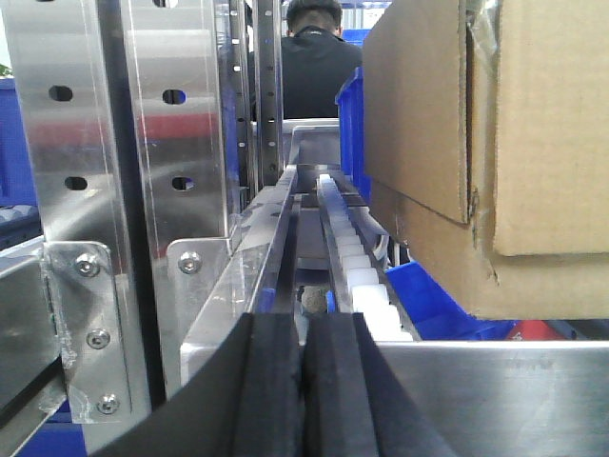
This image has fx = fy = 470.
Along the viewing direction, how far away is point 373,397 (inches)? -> 3.0 inches from the camera.
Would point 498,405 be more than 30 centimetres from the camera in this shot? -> No.
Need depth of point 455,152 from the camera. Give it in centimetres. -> Estimated at 24.1 centimetres.
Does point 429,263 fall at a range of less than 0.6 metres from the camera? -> Yes.
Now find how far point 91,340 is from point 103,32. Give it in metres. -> Looks like 0.180 metres.
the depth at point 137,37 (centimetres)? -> It's 24.7 centimetres away.
